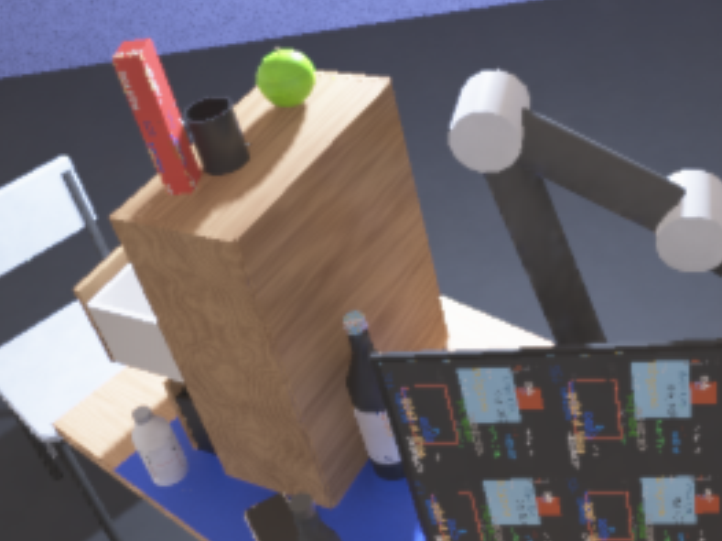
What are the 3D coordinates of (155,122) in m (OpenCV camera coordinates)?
(-0.255, -0.186, 1.312)

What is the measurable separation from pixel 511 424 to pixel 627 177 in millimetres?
307

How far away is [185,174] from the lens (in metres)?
1.358

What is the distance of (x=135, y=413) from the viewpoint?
1.635 metres

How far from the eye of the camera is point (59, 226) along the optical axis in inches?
106.70

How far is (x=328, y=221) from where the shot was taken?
1.429 metres

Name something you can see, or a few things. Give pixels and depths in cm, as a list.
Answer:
- mug (215, 135): 135.9 cm
- phone (275, 534): 155.7 cm
- box (157, 116): 130.7 cm

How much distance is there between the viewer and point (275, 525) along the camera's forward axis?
1569 mm

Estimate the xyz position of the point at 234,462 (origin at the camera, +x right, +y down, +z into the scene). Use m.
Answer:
(-0.194, 0.297, 1.642)

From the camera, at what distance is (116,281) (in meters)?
1.633

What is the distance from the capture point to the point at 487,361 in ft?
3.651

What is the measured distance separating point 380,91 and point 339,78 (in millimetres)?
90

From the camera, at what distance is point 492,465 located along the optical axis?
1222 mm
